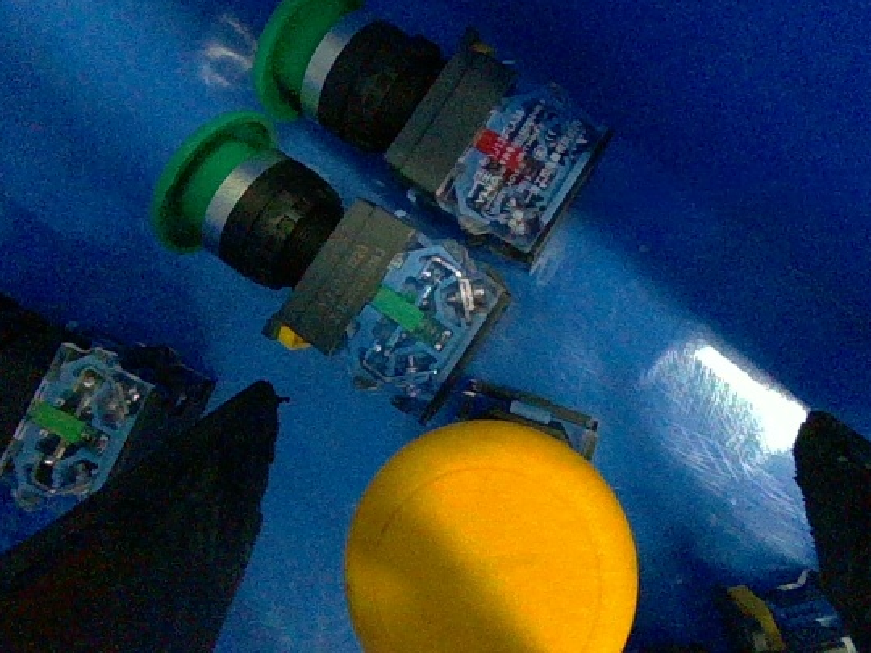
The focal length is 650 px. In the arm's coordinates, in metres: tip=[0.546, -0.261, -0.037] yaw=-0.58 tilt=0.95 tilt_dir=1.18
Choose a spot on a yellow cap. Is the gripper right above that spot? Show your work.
Yellow cap: pixel (494, 537)
Where the gripper would land: (568, 452)
Gap right in the image: about -0.003 m
Gap up in the image: about -0.020 m
Image right, in the arm's axes = (cos(yaw), sin(yaw)) = (cos(-0.58), sin(-0.58)) = (0.836, -0.548)
Image up, in the arm's axes = (-sin(yaw), cos(yaw)) = (0.548, 0.836)
Move = gap right * image right + gap up * image up = -0.003 * (0.836, -0.548) + (-0.020) * (0.548, 0.836) = (-0.013, -0.015) m
New position = tip + move = (0.546, -0.261) + (-0.013, -0.015) = (0.533, -0.276) m
Length of the move = sqrt((-0.013)^2 + (-0.015)^2) = 0.01985 m
Lined up (within 0.02 m)? 0.01985 < 0.02, so yes
